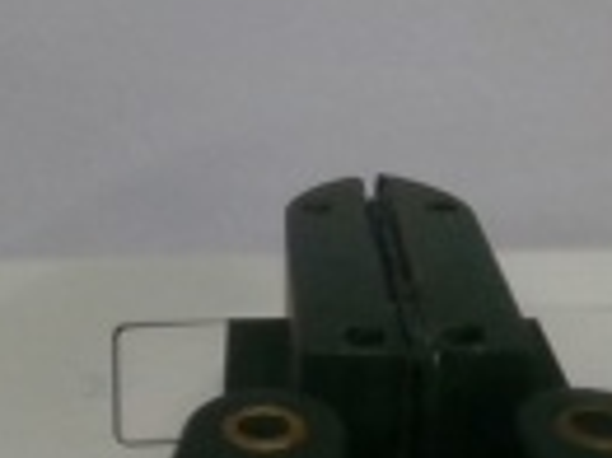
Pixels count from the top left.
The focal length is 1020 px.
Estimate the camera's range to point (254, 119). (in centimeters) Approx. 16.0 centimeters
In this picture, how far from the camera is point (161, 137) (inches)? Approx. 6.1 inches
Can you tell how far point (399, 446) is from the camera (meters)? Approx. 0.080 meters
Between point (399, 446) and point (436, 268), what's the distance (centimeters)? Approx. 1.7 centimeters
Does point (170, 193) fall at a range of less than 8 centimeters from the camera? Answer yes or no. No
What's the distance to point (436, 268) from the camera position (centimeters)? Approx. 8.9 centimeters
